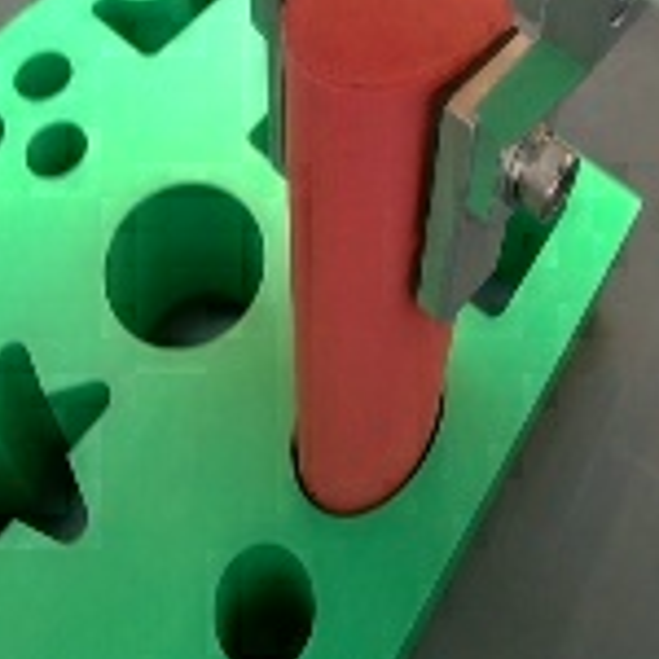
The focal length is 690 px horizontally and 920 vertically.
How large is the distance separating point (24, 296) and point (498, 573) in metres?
0.175

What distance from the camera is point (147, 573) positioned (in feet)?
0.610

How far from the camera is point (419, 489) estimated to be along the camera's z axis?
0.198m

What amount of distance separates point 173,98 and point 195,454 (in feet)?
0.375

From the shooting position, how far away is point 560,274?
233 millimetres

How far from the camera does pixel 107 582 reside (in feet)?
0.605

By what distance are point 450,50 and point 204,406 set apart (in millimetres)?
119

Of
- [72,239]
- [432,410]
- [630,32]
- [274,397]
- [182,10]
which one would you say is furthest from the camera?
[630,32]

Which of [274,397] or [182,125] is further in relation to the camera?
[182,125]

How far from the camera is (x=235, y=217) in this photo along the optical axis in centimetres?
25.0

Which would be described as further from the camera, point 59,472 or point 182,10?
point 182,10

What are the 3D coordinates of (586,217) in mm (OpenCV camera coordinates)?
(92, -30, 245)

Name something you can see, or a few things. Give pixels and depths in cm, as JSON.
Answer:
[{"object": "green block", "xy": [32, 261], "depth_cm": 22.9}, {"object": "star", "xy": [6, 450], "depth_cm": 22.0}, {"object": "smooth red rod", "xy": [371, 195], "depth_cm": 13.2}]

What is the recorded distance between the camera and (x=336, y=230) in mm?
140

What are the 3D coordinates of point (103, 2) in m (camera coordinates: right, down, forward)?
(-0.095, -0.103, 0.290)

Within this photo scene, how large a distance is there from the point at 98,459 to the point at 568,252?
0.162m

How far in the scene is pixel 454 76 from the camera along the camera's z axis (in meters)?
0.120

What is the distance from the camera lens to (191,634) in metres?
0.179
